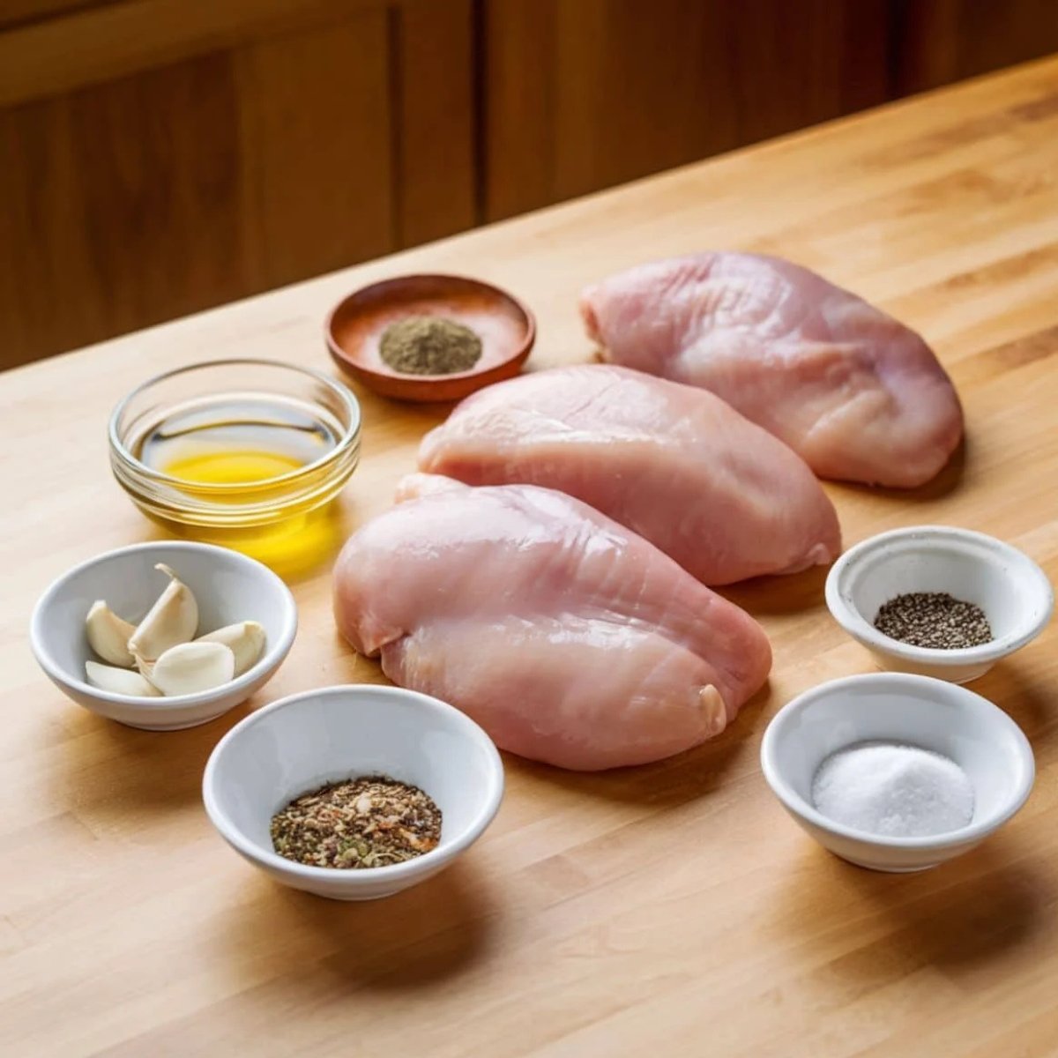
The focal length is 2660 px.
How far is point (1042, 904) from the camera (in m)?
0.931
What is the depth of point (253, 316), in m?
1.266
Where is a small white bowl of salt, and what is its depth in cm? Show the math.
Position in the image: (896, 768)
Edges: (761, 757), (1031, 781)
Size in pixels = √((1031 - 761)² + (781 - 757)²) = 271 px
Physical size ≈ 9.7 cm
Depth = focal length × physical size / size in pixels = 2660 × 9.7 / 271 = 95.2 cm
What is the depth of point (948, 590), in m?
1.064
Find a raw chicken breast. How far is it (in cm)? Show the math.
Position in the image: (547, 624)
Edges: (340, 555), (747, 697)
Size in pixels = √((747 - 340)² + (697 - 555)²) = 431 px
Physical size ≈ 16.4 cm
Depth = focal length × physical size / size in pixels = 2660 × 16.4 / 431 = 101.2 cm
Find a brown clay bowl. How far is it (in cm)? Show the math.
Position in the image: (429, 301)
Edges: (326, 334), (535, 332)
Size in pixels = √((535 - 326)² + (334 - 332)²) = 209 px
Physical size ≈ 9.8 cm
Depth = focal length × physical size / size in pixels = 2660 × 9.8 / 209 = 124.7 cm
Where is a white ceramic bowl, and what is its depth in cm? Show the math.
Position in the image: (342, 753)
Edges: (202, 785), (502, 768)
Size in pixels = √((502 - 202)² + (785 - 768)²) = 300 px
Physical size ≈ 10.8 cm
Depth = focal length × physical size / size in pixels = 2660 × 10.8 / 300 = 95.8 cm
